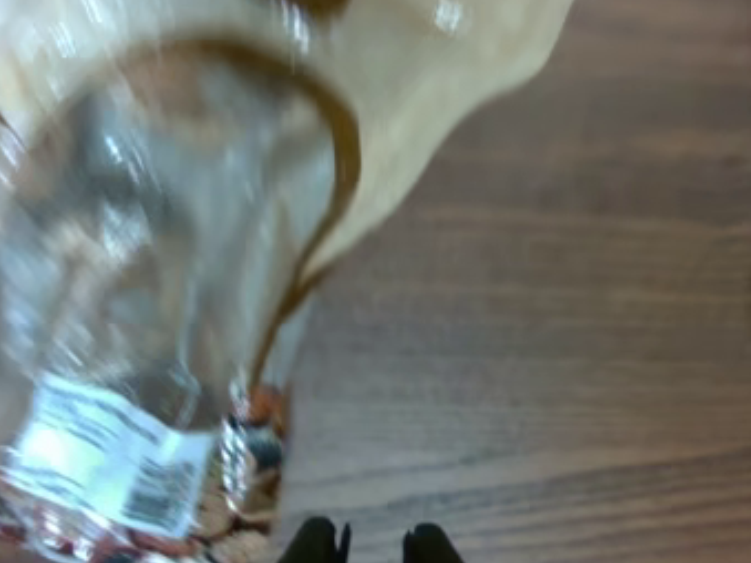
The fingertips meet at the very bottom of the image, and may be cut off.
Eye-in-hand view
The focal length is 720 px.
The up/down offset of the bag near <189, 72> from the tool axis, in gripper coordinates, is 1.9 in up.
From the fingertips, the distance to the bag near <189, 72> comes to 5.0 in.
